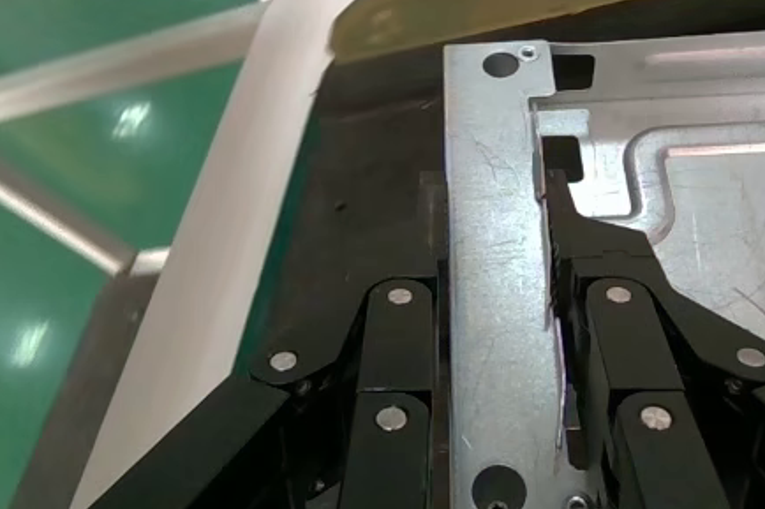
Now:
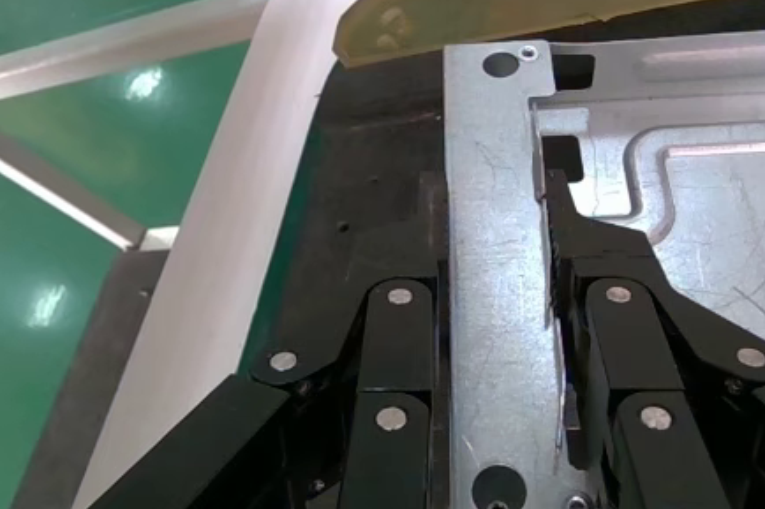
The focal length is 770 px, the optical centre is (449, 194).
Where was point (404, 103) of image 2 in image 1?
[397, 91]
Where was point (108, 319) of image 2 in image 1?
[98, 342]
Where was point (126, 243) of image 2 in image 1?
[116, 267]
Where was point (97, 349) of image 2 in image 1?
[88, 372]
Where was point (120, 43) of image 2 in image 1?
[116, 62]
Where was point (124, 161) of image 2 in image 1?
[115, 185]
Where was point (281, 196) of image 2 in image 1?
[279, 190]
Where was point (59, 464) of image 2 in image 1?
[48, 487]
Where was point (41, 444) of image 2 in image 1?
[30, 468]
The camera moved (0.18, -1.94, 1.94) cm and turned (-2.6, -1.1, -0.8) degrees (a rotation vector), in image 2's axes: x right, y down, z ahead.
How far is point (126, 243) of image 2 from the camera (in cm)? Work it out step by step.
In image 1: (116, 267)
Lens distortion: small
Corrected for the turn = (116, 267) rotated by (2.6, 1.1, 0.8) degrees = (134, 227)
Shift in y = 227 − 243 = -16 px
Pixels from centre = 227 − 194 = 33 px
Depth = (focal length × move down − pixels from centre × move ahead) ÷ shift = (770 × (-1.94) − 33 × 1.94) ÷ (-16) = (-1493.8 − 64.02) ÷ (-16) = -1557.82 ÷ (-16) = 97.4 cm
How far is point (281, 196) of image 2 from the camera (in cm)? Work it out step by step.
In image 1: (279, 190)
Lens distortion: small
Corrected for the turn = (279, 190) rotated by (2.6, 1.1, 0.8) degrees = (295, 153)
Shift in y = 153 − 196 = -43 px
Pixels from centre = 153 − 194 = -41 px
Depth = (focal length × move down − pixels from centre × move ahead) ÷ shift = (770 × (-1.94) − (-41) × 1.94) ÷ (-43) = (-1493.8 − (-79.54)) ÷ (-43) = -1414.26 ÷ (-43) = 32.9 cm
